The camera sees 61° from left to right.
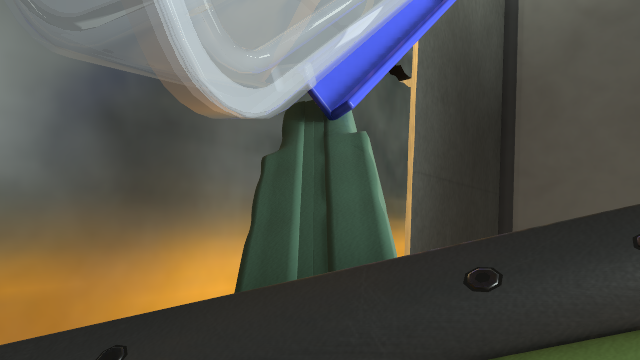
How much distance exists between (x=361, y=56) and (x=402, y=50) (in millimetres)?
15

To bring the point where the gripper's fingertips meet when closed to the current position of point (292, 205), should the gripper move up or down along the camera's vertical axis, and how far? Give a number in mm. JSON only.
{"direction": "down", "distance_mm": 22}

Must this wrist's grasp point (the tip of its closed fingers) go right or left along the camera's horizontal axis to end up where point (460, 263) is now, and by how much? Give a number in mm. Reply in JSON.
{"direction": "right", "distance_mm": 17}

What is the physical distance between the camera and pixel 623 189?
3.60 m

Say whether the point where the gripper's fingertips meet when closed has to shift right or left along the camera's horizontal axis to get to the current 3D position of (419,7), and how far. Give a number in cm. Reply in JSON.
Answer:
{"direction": "right", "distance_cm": 4.0}

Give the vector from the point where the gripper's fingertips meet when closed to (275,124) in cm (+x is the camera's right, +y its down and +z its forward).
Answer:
(-2.2, -1.0, 7.3)

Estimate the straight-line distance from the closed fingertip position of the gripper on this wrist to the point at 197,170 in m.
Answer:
0.06

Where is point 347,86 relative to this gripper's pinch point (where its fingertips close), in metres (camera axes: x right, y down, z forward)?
(0.007, -0.012, -0.018)

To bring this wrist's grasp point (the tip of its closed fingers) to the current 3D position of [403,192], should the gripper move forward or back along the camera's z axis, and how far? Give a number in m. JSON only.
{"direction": "forward", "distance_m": 0.213}

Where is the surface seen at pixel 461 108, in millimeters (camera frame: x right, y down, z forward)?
(819, -414, 3141)

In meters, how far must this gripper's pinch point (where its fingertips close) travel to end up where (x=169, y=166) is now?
0.06

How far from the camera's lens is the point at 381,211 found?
0.11m

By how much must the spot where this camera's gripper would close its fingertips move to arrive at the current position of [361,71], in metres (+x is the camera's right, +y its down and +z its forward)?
(0.012, -0.018, -0.010)

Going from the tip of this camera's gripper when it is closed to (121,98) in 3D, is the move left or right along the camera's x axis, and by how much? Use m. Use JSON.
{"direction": "left", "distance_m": 0.068}

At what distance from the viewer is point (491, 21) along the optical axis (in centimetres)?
374.0

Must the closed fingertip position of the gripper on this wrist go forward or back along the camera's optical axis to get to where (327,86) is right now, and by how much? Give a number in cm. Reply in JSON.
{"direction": "back", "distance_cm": 2.5}

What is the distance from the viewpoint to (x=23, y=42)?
153mm

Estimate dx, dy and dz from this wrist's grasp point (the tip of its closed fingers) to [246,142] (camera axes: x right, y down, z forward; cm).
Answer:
(-3.4, 0.0, 5.4)

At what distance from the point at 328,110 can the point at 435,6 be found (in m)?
0.11
